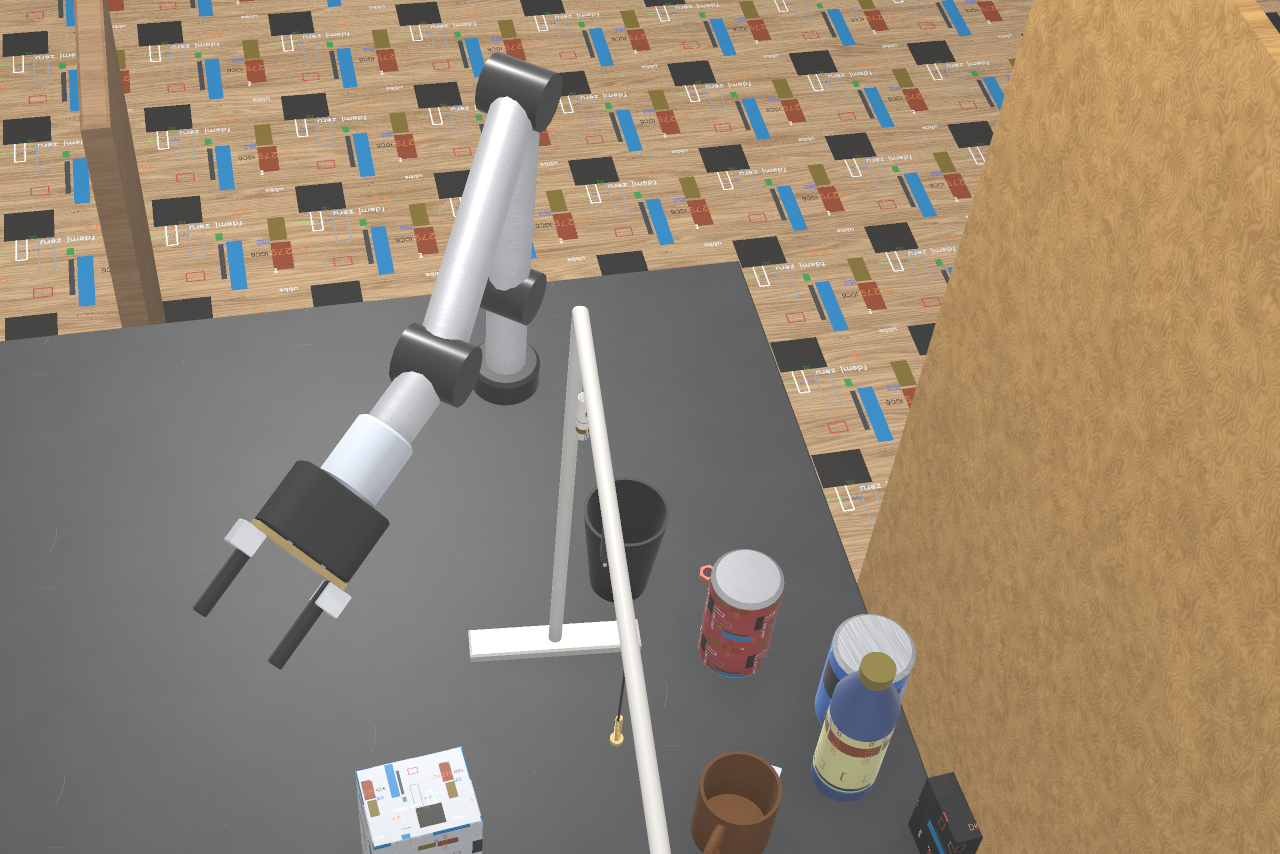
The vector from point (472, 195) to the bottle at (857, 730) has a length of 0.56 m.
Looking through the camera, the battery at (581, 419) is about 1.30 m away.
The camera is separated from the bottle at (857, 730) by 1.50 m.
The can at (740, 612) lies at roughly 1.57 m from the camera.
From the look of it, the cup at (637, 526) is 1.70 m from the camera.
